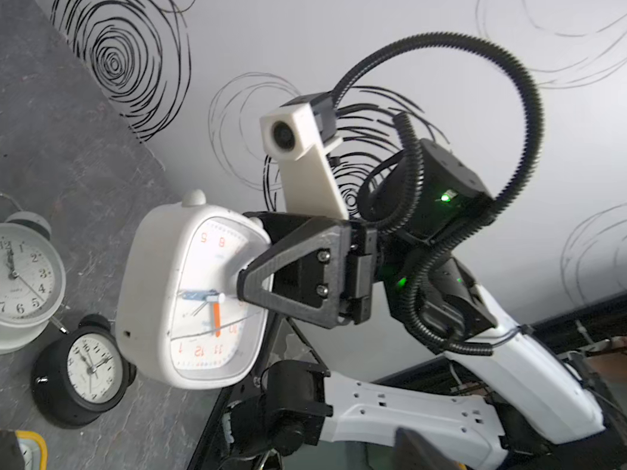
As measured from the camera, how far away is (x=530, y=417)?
0.468m

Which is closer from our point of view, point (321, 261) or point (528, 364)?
point (321, 261)

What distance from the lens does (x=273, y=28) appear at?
64.8 centimetres

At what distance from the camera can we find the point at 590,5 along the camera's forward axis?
0.610 metres

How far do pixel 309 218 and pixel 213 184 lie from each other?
1.695 ft

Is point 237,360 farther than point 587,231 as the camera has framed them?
No

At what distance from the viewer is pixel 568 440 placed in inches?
19.09

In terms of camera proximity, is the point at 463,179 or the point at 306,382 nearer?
the point at 463,179

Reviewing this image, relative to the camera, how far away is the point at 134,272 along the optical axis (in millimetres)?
190

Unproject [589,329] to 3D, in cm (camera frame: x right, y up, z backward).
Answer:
(39.5, -13.0, -74.1)

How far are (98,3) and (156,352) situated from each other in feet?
2.410

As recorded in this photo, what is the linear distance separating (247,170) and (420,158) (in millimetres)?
486

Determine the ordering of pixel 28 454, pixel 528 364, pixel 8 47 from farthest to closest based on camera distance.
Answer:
pixel 8 47
pixel 528 364
pixel 28 454

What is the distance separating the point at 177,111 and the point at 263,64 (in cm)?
18.1

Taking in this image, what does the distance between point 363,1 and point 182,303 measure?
1.898 ft

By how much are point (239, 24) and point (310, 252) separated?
528 millimetres

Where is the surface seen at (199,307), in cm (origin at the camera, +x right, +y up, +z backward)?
(-6.1, -3.6, -20.5)

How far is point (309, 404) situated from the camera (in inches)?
19.19

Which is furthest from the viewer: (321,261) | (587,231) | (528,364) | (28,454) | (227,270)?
(587,231)

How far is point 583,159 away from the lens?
680mm

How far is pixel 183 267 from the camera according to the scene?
0.182 m

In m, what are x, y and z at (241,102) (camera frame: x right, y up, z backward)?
(-0.130, 0.220, -0.695)

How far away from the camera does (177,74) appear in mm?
688
